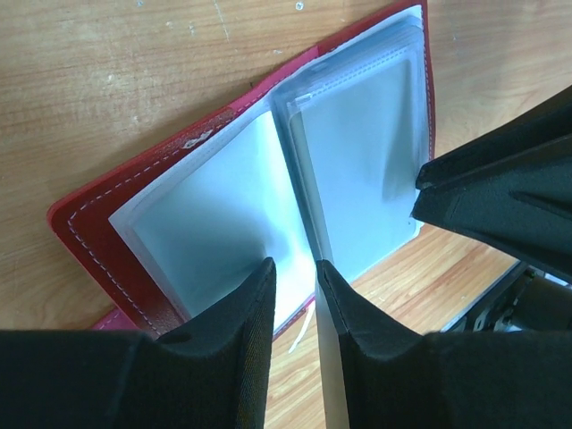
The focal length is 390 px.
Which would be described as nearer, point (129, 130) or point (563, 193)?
point (129, 130)

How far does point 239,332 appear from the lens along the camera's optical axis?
7.7cm

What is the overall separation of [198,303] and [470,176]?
4.28 inches

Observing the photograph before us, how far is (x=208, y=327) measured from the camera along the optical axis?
80 millimetres

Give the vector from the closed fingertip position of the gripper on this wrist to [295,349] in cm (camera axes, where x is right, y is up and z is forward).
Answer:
(0.2, -4.9, 4.7)

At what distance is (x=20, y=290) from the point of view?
0.103 m

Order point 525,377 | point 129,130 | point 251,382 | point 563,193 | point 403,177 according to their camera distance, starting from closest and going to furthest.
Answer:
point 525,377 → point 251,382 → point 129,130 → point 563,193 → point 403,177

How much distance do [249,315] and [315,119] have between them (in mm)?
73

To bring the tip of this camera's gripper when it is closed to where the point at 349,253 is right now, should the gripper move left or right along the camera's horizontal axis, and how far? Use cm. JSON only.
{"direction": "right", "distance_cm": 2.5}

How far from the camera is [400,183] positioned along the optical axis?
17.0 centimetres

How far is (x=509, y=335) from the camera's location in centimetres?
3.4

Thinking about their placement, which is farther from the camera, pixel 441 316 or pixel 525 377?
pixel 441 316

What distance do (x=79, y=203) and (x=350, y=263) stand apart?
11.1 cm

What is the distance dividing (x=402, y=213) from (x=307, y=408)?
133 millimetres

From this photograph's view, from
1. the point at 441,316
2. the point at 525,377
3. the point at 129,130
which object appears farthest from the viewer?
the point at 441,316

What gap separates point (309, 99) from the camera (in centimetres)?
12.8

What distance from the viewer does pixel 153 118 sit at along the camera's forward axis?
11.0cm

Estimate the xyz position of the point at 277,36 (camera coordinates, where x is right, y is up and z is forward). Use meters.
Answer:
(-0.003, 0.058, 0.125)

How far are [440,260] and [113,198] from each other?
23.3 cm

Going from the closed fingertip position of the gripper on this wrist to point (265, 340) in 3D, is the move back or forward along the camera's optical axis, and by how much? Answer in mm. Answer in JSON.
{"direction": "back", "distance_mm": 37}

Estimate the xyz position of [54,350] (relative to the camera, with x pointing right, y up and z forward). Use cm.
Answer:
(-2.0, -1.2, 3.3)

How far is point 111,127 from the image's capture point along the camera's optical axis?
0.104 m

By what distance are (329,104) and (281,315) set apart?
91mm

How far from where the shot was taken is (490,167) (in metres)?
0.138

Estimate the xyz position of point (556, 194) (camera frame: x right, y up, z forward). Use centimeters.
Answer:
(9.4, 0.7, 13.0)

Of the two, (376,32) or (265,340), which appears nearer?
(265,340)

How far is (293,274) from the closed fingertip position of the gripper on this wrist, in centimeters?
1.3
